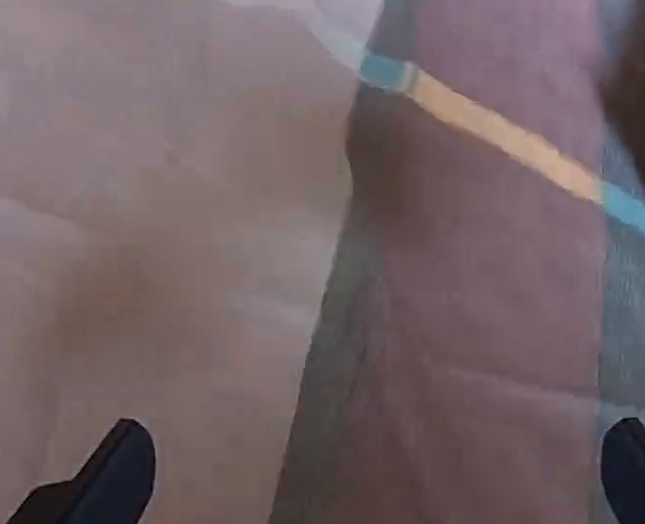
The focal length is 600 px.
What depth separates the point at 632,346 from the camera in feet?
0.77

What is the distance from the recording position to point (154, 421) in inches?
6.16

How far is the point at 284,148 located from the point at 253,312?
5.6 cm

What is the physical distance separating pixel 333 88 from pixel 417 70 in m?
0.04

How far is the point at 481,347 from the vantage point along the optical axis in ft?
0.67

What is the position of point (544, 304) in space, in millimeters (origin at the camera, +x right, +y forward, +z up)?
(85, 220, -16)

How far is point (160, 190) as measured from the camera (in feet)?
0.57

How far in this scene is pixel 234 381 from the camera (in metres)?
0.17

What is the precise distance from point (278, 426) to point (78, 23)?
14.4 cm

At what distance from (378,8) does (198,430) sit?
0.17 meters

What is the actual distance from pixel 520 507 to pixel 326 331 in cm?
9.5

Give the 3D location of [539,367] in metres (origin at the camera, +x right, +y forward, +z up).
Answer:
(0.080, 0.212, -0.039)

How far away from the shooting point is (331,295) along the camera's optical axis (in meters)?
0.19

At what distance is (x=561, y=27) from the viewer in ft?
0.91

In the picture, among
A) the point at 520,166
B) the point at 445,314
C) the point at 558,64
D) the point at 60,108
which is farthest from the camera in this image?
the point at 558,64

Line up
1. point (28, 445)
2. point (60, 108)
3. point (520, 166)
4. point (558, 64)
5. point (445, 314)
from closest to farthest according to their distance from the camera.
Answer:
point (28, 445)
point (60, 108)
point (445, 314)
point (520, 166)
point (558, 64)

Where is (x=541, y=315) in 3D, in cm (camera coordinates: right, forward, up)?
(8.3, 21.9, -2.0)

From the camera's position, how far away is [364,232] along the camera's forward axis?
0.20 m

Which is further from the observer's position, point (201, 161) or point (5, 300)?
point (201, 161)

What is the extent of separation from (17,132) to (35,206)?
0.03m

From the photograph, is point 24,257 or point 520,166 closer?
point 24,257

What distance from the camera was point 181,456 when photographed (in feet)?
0.51

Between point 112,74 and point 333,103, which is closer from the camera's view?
point 112,74
